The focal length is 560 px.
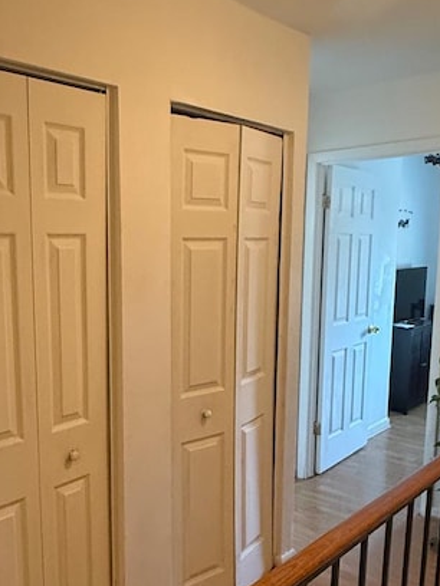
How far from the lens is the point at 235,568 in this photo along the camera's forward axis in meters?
2.30

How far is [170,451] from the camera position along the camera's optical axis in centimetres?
200

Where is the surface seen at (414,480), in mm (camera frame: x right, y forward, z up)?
(522, 1507, -510)

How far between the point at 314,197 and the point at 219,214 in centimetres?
171

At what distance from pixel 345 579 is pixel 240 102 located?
218cm

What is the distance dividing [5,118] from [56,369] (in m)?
0.72

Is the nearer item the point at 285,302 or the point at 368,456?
the point at 285,302

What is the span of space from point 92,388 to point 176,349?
37 cm

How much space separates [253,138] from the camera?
2.27m

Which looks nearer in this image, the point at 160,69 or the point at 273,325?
the point at 160,69

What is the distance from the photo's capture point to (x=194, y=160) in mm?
2040

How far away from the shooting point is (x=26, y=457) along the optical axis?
5.20ft

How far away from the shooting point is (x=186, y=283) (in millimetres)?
2050

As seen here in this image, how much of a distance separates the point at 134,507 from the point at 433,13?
2204 millimetres

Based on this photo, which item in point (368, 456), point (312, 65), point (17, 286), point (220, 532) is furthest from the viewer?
point (368, 456)

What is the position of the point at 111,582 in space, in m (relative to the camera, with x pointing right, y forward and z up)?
(-0.38, 1.87, -1.01)

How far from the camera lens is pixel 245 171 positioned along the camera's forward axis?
224 cm

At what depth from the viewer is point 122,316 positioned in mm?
1780

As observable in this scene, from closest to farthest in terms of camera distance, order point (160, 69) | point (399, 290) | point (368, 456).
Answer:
point (160, 69) → point (368, 456) → point (399, 290)

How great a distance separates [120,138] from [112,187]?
0.49ft

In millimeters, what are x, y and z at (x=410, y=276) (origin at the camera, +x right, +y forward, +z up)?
(1942, 5884, 151)

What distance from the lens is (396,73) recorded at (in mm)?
3248
